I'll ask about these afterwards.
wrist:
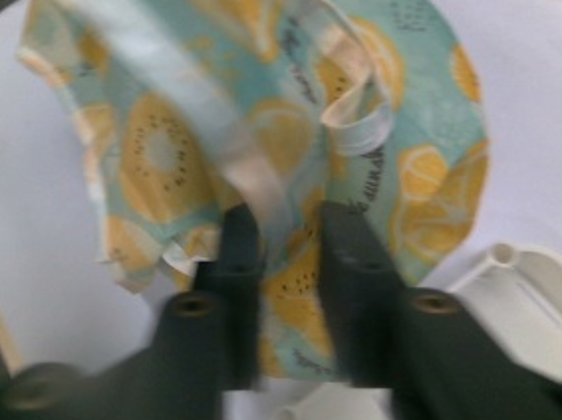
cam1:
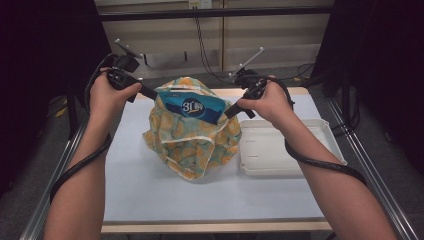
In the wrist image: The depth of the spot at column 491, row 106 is 0.33 metres.
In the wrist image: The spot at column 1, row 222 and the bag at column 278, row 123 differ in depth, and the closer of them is the bag at column 278, row 123.
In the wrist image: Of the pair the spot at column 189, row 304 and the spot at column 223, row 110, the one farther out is the spot at column 223, row 110.
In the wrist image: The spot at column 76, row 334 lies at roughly 0.32 metres from the camera.
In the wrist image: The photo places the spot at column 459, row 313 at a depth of 0.07 metres.
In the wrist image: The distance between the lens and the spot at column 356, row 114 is 0.11 metres.
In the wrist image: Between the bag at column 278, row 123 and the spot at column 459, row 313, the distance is 0.06 metres.
